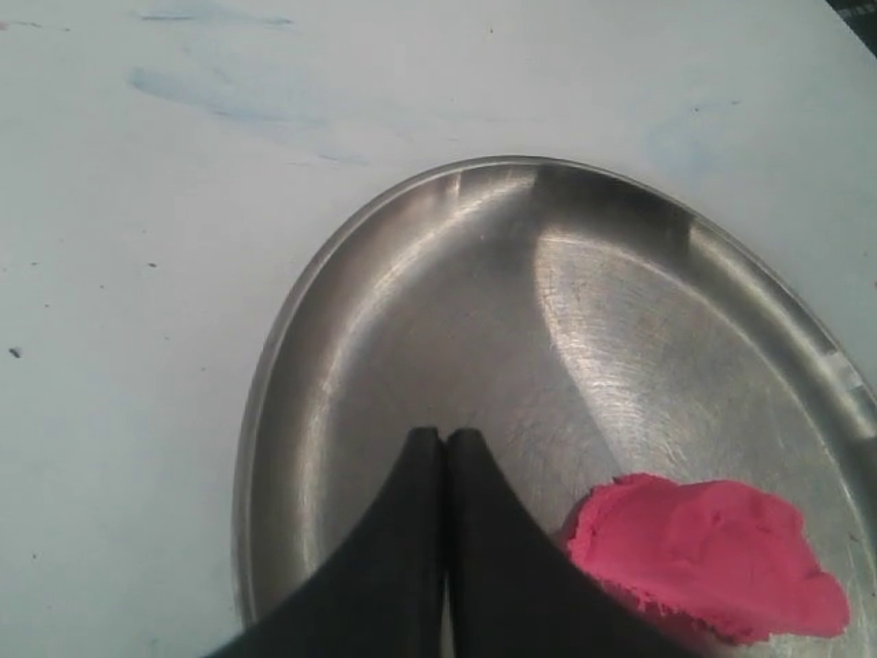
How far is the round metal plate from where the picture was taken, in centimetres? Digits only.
24.4
